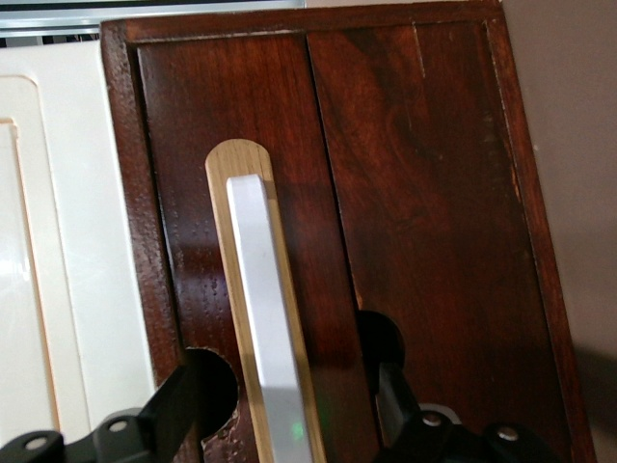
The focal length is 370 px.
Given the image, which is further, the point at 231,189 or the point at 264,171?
the point at 264,171

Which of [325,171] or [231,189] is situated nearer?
[231,189]

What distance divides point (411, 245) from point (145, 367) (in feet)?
0.437

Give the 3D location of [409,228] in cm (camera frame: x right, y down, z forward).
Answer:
(4.8, -0.4, 18.2)

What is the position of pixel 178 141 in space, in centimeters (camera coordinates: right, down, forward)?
(-6.0, -4.3, 16.9)

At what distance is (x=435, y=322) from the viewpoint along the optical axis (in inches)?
7.14

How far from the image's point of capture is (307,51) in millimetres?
181

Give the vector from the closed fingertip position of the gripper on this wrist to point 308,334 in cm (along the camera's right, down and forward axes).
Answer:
(1.1, -0.8, 0.8)

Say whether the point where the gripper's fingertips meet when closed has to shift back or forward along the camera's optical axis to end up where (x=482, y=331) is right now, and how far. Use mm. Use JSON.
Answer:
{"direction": "forward", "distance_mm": 22}

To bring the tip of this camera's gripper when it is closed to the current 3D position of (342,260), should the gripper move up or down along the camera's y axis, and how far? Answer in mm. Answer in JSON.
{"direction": "up", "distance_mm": 41}

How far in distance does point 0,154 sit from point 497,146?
231 millimetres

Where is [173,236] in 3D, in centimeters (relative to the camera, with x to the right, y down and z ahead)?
(-6.1, 0.0, 16.6)

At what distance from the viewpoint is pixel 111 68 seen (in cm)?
16.5

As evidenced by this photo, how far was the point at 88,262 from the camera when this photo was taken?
16.0cm

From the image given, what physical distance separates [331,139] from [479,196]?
3.18 inches

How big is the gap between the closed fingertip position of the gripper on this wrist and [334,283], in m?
0.040

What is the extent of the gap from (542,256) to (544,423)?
0.277ft

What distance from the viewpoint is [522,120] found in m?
0.194

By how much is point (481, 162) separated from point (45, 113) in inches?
8.07

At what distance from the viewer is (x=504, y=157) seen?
19.2cm

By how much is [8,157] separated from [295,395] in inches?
6.12

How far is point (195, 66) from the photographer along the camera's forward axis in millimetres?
172

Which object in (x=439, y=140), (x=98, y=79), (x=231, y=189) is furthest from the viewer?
(x=439, y=140)

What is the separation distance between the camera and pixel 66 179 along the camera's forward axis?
161mm

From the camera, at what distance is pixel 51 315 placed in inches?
6.18

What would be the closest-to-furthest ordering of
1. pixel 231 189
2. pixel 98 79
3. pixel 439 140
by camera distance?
1. pixel 231 189
2. pixel 98 79
3. pixel 439 140
